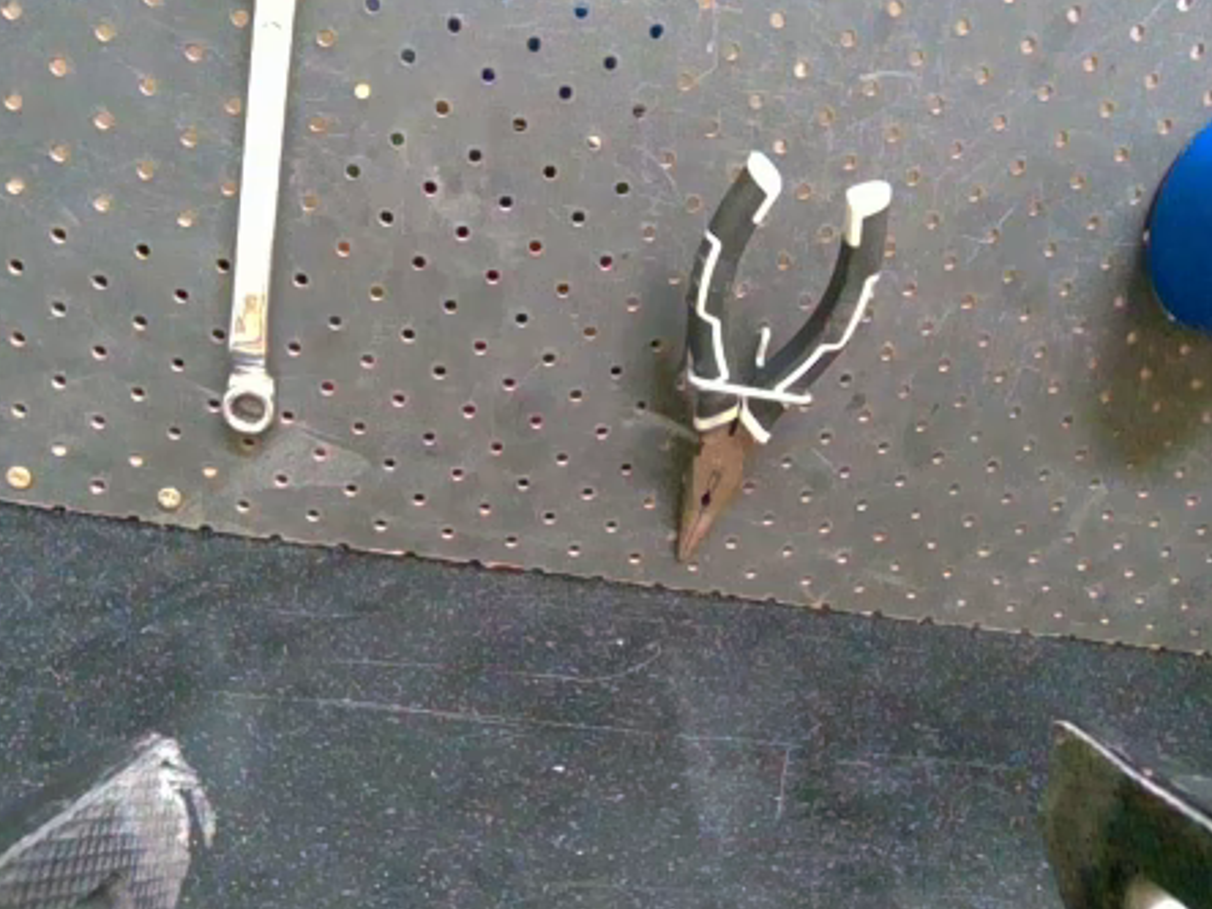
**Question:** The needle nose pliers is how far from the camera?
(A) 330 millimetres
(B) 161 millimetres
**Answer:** (A) 330 millimetres

